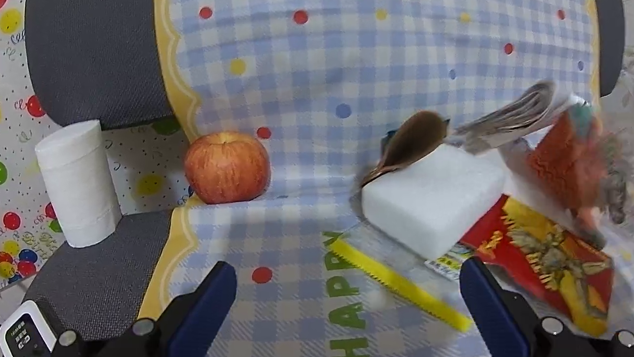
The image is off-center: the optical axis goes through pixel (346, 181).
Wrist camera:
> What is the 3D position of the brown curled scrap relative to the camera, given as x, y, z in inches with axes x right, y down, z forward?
1.8, -1.1, 7.7
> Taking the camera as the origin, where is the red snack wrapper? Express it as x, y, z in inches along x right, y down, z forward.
5.7, 2.2, 7.2
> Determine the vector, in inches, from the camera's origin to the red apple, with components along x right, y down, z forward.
-4.0, -0.6, 9.6
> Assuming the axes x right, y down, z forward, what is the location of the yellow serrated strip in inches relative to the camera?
1.3, 2.4, 7.3
